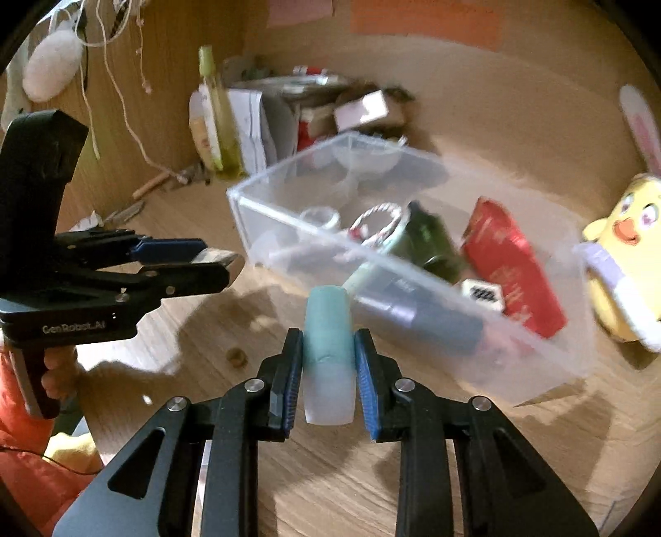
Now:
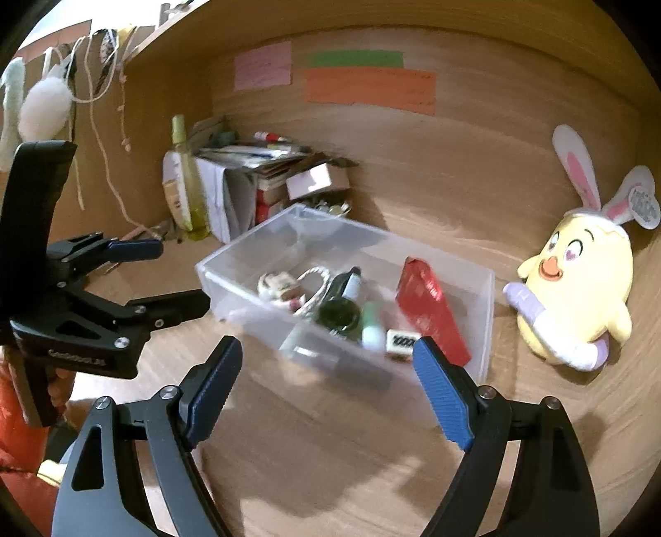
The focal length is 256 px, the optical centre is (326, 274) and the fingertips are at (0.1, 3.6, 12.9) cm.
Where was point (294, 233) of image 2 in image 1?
[344, 169]
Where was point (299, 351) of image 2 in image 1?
[364, 300]
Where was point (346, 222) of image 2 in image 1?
[409, 153]
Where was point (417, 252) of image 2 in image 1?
[490, 193]
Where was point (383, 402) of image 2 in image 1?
[467, 370]
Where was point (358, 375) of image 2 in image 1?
[438, 335]
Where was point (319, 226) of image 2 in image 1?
[373, 161]
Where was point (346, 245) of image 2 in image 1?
[405, 185]
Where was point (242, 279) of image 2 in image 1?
[287, 208]
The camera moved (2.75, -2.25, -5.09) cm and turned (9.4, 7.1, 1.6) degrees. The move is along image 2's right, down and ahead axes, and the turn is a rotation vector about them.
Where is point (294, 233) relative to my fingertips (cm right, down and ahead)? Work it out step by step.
In image 1: (344, 169)
Lens distortion: too large to triangulate
Depth by eye ~ 34.1 cm
Right of the camera = (x - centre x) * depth / focal length = (294 - 326) * 34.1 / 256 = -4.3 cm
Down from the camera = (y - centre y) * depth / focal length = (233 - 274) * 34.1 / 256 = -5.5 cm
Offset = (right, down, depth) - fingertips = (-4.3, -5.5, 34.1) - (0.1, 3.6, 12.9) = (-4.4, -9.1, 21.2) cm
Between the fingers? no
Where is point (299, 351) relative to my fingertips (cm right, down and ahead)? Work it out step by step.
In image 1: (364, 300)
Lens distortion: small
Without the rotation = (364, 300) rotated by (-9.4, -7.1, -1.6) degrees = (334, 342)
Disparity in x = 334 - 299 = 35 px
Pixels from centre = 334 - 326 = 8 px
Depth = (focal length * move right - pixels from centre * move ahead) / disparity = (256 * 2.75 - 8 * (-5.09)) / 35 = (704 - (-40.72)) / 35 = 744.72 / 35 = 21.3 cm
Right of the camera ~ -2.3 cm
Down from the camera ~ 6.7 cm
Offset = (right, down, depth) - fingertips = (-2.3, 6.7, 21.3) - (0.1, 3.6, 12.9) = (-2.4, 3.1, 8.4) cm
Between the fingers? no
